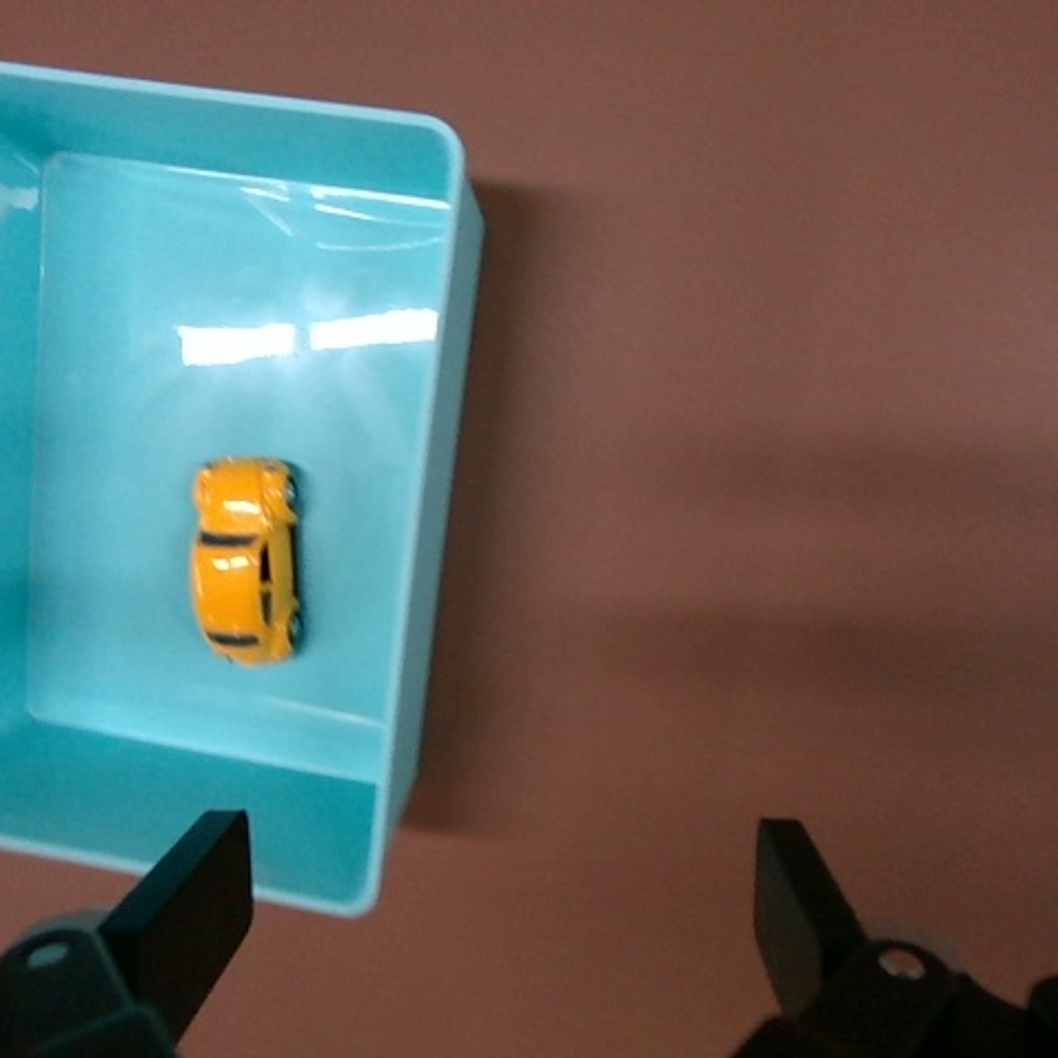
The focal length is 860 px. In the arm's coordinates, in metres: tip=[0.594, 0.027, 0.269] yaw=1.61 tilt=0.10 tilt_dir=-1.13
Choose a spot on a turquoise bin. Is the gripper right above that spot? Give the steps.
Turquoise bin: pixel (120, 282)
Where the gripper would land: (587, 596)
Error right in the image: about -0.230 m
Error up in the image: about 0.163 m
Image right, in the arm's axes = (cos(yaw), sin(yaw)) = (cos(1.61), sin(1.61)) = (-0.039, 0.999)
Image up, in the arm's axes = (-sin(yaw), cos(yaw)) = (-0.999, -0.039)
Move = error right * image right + error up * image up = -0.230 * (-0.039, 0.999) + 0.163 * (-0.999, -0.039) = (-0.154, -0.236) m
New position = tip + move = (0.594, 0.027) + (-0.154, -0.236) = (0.440, -0.209) m
Distance to move = sqrt((-0.154)^2 + (-0.236)^2) = 0.282 m
Lined up (within 0.02 m)? 0.282 >= 0.02, so no
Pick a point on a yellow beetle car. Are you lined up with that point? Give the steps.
Yellow beetle car: pixel (245, 548)
Where the gripper would land: (587, 596)
Error right in the image: about -0.163 m
Error up in the image: about 0.030 m
Image right, in the arm's axes = (cos(yaw), sin(yaw)) = (cos(1.61), sin(1.61)) = (-0.039, 0.999)
Image up, in the arm's axes = (-sin(yaw), cos(yaw)) = (-0.999, -0.039)
Move = error right * image right + error up * image up = -0.163 * (-0.039, 0.999) + 0.030 * (-0.999, -0.039) = (-0.024, -0.164) m
New position = tip + move = (0.594, 0.027) + (-0.024, -0.164) = (0.570, -0.137) m
Distance to move = sqrt((-0.024)^2 + (-0.164)^2) = 0.166 m
Lined up (within 0.02 m)? 0.166 >= 0.02, so no
